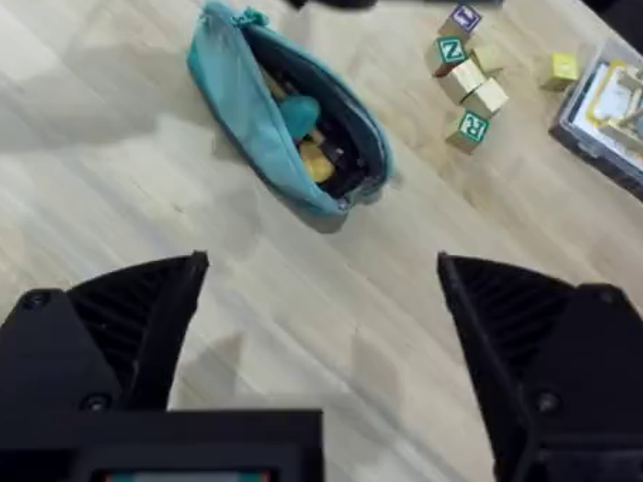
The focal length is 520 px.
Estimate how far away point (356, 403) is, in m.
0.479
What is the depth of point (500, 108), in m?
0.582
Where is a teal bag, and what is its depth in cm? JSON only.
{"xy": [235, 40], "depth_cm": 43.6}
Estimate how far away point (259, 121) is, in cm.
43.9
